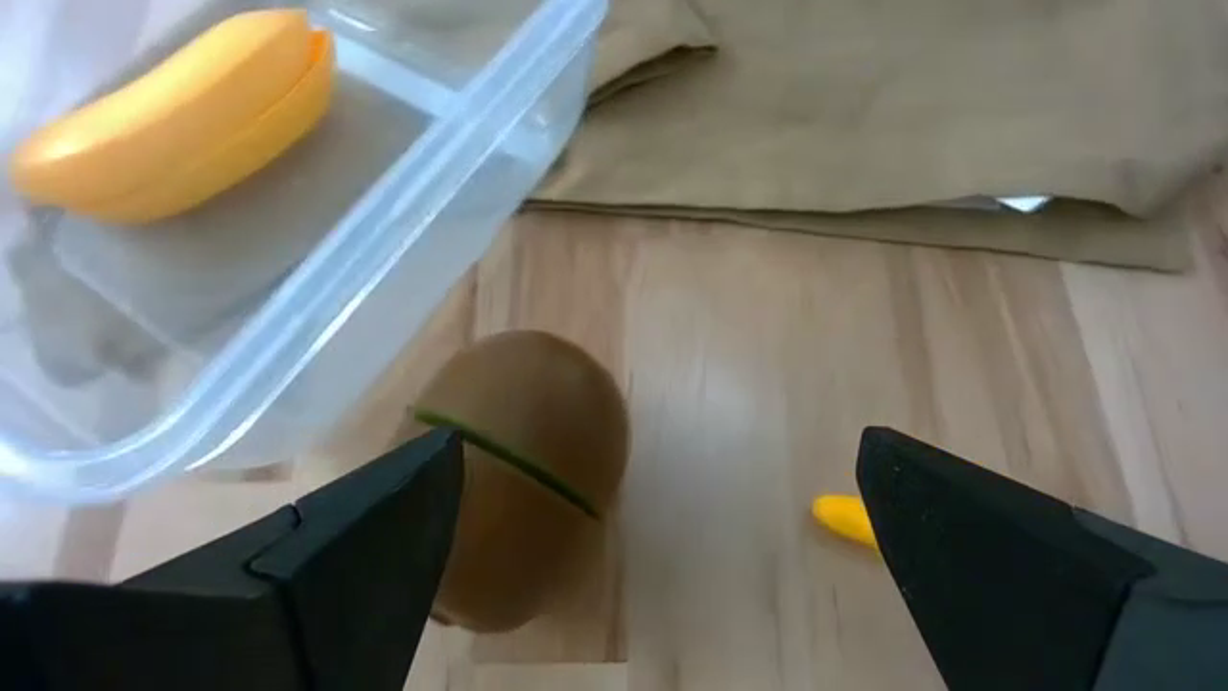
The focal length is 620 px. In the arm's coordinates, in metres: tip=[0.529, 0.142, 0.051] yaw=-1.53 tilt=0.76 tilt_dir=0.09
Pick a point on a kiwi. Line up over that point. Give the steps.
Kiwi: at (528, 461)
Going straight down, the gripper lands at: (668, 512)
Error right in the picture ~ -0.028 m
Error up in the picture ~ 0.002 m
Picture right, in the arm's axes = (cos(yaw), sin(yaw)) = (cos(-1.53), sin(-1.53)) = (0.041, -0.999)
Picture up, in the arm's axes = (-sin(yaw), cos(yaw)) = (0.999, 0.041)
Move = error right * picture right + error up * picture up = -0.028 * (0.041, -0.999) + 0.002 * (0.999, 0.041) = (0.001, 0.028) m
New position = tip + move = (0.529, 0.142) + (0.001, 0.028) = (0.530, 0.170) m
Length of the move = sqrt(0.001**2 + 0.028**2) = 0.028 m
Already lined up (within 0.02 m)? 0.028 >= 0.02, so no
